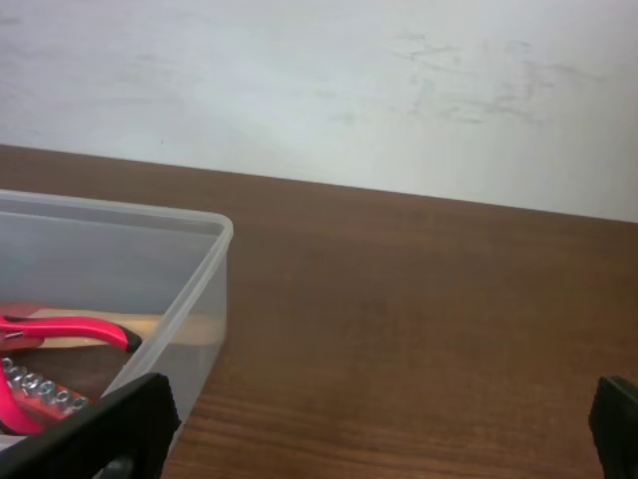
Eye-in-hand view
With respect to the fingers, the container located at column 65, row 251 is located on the left.
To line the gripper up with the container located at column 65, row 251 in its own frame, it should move 0.235 m left and 0.073 m down.
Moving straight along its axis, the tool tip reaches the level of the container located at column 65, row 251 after 0.214 m.
